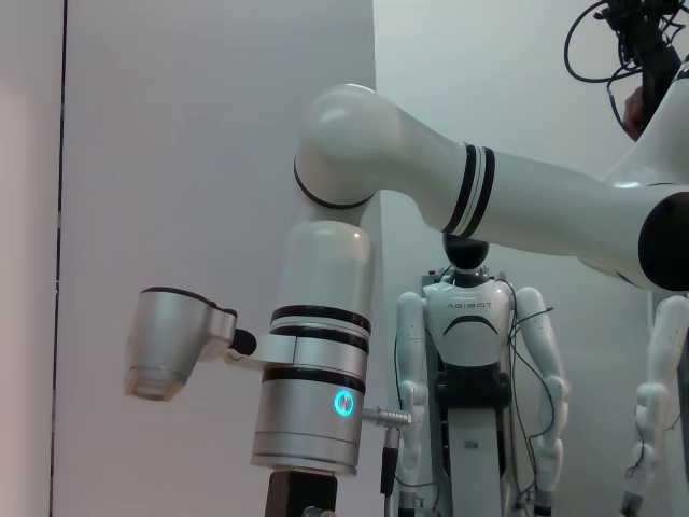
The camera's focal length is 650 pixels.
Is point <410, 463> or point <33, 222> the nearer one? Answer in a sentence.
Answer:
I'd say point <33, 222>.
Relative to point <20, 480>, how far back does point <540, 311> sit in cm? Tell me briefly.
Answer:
156.6 centimeters more distance.
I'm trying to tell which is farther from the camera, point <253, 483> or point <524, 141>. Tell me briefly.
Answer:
Point <524, 141>, I'd say.
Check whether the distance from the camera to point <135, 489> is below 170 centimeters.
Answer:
Yes
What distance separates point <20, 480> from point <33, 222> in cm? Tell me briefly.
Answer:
Straight line: 29.8 centimeters.
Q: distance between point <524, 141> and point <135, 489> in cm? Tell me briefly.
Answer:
Around 237.9 centimeters.
